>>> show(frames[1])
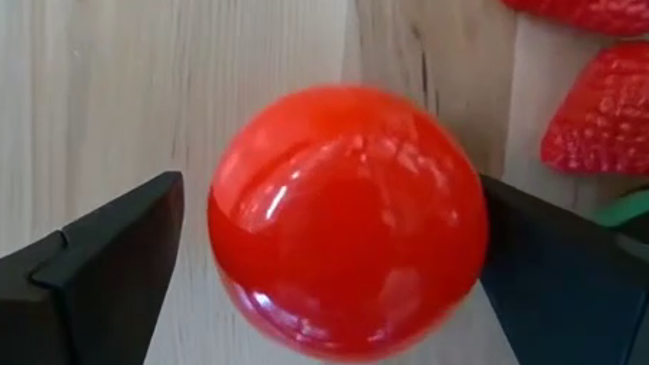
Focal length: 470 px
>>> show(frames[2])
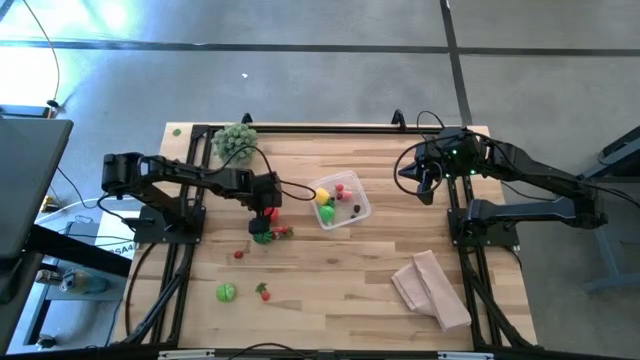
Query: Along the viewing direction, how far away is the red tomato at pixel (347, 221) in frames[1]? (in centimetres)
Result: 8.0
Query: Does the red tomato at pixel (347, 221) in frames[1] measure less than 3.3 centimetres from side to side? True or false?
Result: False.
